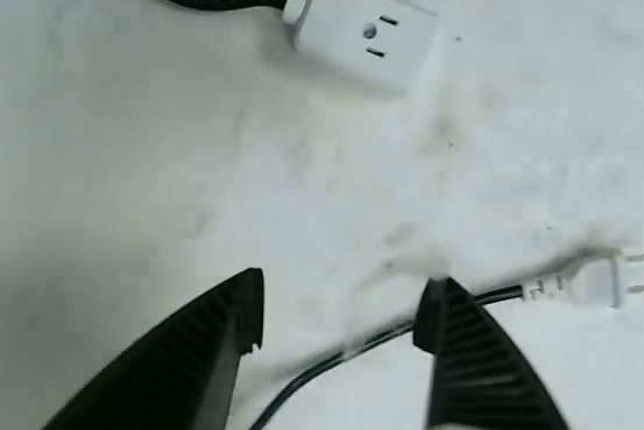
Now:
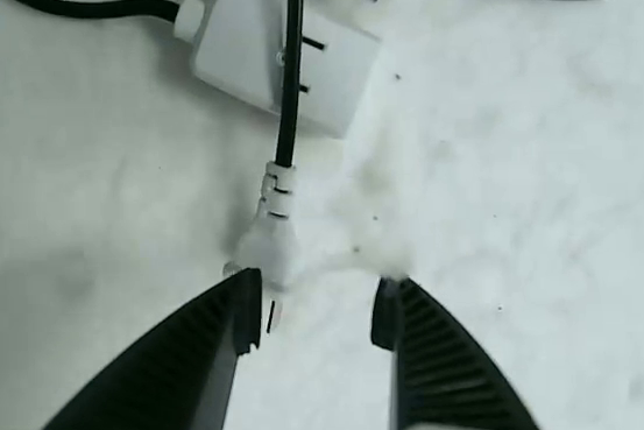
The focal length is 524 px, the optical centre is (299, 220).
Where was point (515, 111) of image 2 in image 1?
[554, 64]
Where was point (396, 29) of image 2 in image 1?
[452, 4]
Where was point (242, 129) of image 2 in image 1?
[333, 90]
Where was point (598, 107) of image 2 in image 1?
[623, 58]
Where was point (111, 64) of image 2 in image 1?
[232, 45]
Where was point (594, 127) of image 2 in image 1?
[622, 74]
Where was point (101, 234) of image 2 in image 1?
[226, 178]
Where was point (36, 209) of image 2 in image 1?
[177, 159]
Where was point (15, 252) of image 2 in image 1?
[161, 194]
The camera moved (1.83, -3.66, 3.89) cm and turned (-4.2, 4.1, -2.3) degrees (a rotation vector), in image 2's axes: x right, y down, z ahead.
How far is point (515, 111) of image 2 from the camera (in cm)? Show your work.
In image 1: (554, 64)
Lens distortion: small
Corrected for the turn = (554, 64) rotated by (4.2, -4.1, 2.3) degrees = (521, 37)
Disparity in y = 37 - 111 = -74 px
Pixels from centre = 37 - 220 = -183 px
Depth = (focal length * move down - pixels from centre * move ahead) / disparity = (524 * (-3.66) - (-183) * 3.89) / (-74) = (-1917.84 - (-711.87)) / (-74) = -1205.97 / (-74) = 16.3 cm
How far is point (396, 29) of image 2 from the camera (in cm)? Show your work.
In image 1: (452, 4)
Lens distortion: small
Corrected for the turn = (452, 4) rotated by (4.2, -4.1, 2.3) degrees = (426, -32)
Disparity in y = -32 - 29 = -61 px
Pixels from centre = -32 - 220 = -252 px
Depth = (focal length * move down - pixels from centre * move ahead) / disparity = (524 * (-3.66) - (-252) * 3.89) / (-61) = (-1917.84 - (-980.28)) / (-61) = -937.56 / (-61) = 15.4 cm
